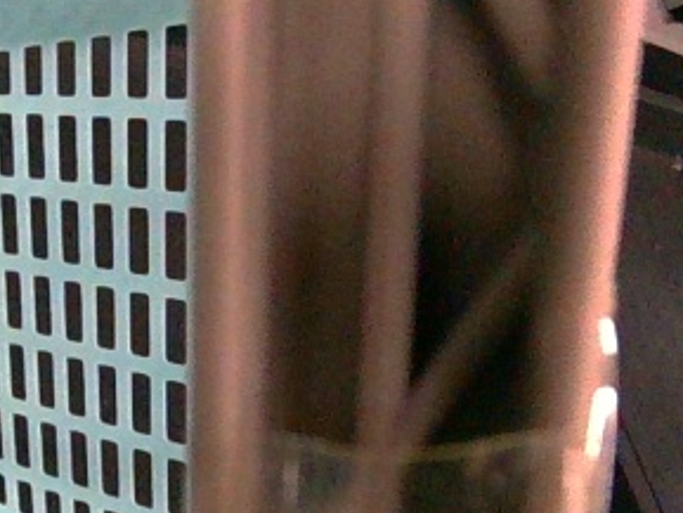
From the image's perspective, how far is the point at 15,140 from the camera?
0.30 m

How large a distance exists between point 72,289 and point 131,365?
3.3cm

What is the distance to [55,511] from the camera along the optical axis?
1.038 feet

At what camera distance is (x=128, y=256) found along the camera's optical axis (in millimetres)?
277

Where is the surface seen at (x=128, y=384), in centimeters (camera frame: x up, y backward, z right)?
(-3.9, -28.6, -6.6)

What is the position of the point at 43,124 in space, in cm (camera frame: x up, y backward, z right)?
(4.1, -29.1, -9.3)

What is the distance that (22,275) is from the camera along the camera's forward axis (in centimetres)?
31.0

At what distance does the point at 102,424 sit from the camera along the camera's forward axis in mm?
295

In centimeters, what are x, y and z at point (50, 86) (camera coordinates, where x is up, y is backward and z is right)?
(5.2, -28.6, -8.9)

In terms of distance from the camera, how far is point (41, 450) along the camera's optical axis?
31.8 centimetres

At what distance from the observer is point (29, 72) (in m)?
0.29

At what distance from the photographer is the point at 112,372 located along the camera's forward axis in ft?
0.95

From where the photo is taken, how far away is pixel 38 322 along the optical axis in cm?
30.9
